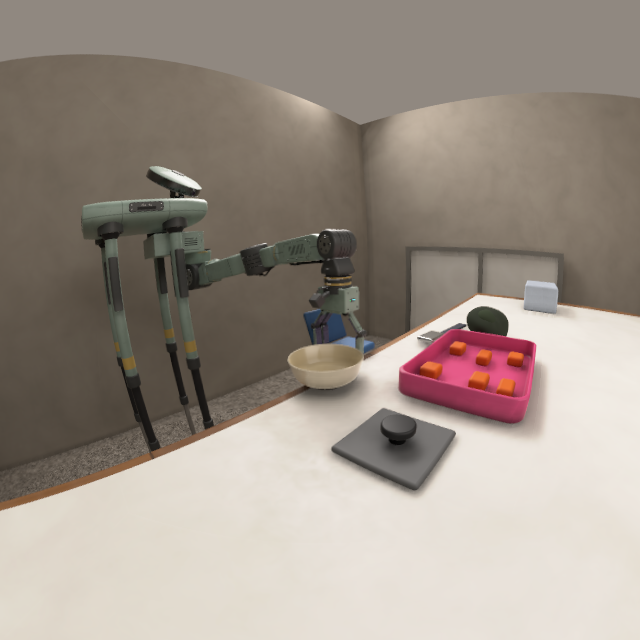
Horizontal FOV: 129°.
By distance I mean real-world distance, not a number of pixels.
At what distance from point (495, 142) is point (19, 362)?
3.877 meters

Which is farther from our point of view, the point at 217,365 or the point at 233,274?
the point at 217,365

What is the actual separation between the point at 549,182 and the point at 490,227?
725mm

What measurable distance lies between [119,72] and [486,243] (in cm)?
319.9

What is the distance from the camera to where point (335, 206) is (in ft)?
8.713

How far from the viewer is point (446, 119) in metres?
2.110

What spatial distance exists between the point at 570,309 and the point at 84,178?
282.9 cm

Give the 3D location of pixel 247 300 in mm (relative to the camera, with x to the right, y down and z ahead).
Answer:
(-547, -147, 2093)

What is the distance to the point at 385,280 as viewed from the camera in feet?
10.057

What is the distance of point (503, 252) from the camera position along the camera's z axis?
2.042 metres

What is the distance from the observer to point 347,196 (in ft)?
9.078

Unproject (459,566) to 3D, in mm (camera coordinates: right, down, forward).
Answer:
(132, 234, 174)

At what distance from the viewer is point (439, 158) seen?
7.536 feet

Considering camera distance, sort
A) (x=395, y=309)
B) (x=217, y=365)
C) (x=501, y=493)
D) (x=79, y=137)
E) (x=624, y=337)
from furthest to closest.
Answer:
(x=395, y=309) > (x=217, y=365) > (x=79, y=137) > (x=624, y=337) > (x=501, y=493)

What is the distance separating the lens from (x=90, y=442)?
4.206 ft

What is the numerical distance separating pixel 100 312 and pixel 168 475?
4.904 ft

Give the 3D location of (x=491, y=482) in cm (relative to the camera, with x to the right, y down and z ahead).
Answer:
(21.7, 20.6, 27.3)

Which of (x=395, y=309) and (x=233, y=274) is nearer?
(x=233, y=274)

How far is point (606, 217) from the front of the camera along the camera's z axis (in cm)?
135.8

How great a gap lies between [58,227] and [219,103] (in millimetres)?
1417

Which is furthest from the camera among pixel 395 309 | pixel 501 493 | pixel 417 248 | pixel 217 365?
pixel 395 309

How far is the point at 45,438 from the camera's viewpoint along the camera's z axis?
104.5 centimetres

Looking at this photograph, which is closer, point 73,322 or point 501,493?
point 501,493
